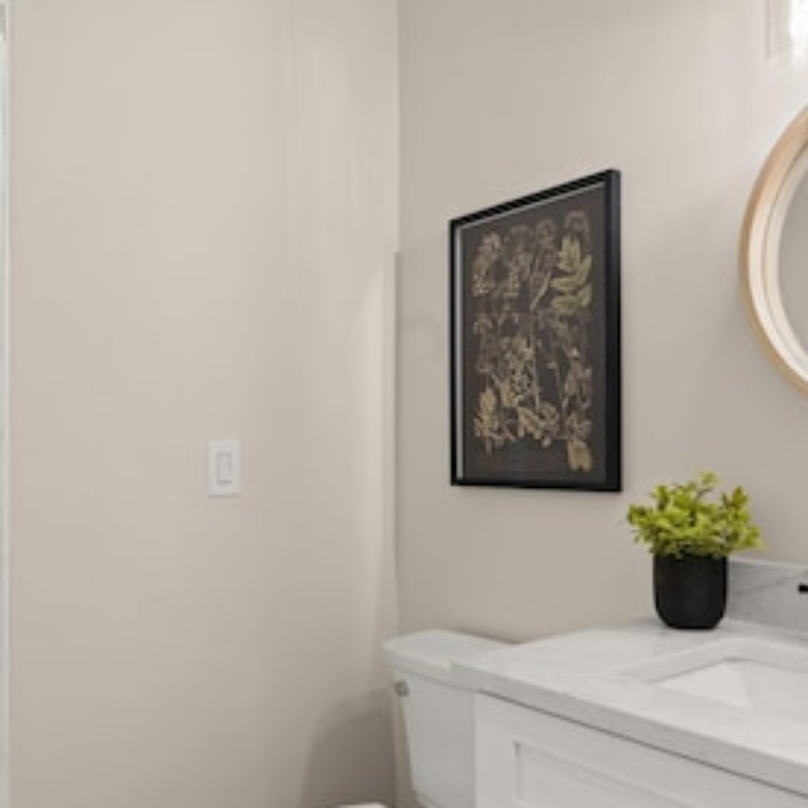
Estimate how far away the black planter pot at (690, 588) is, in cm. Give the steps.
Edge pixels: (687, 553), (687, 631)
Physical span ~ 12.3 cm
Span in the image = 631 - 553 = 78 px
Focal length ~ 880 px
Distance = focal length * physical span / span in the image = 880 * 12.3 / 78 = 138.8 cm
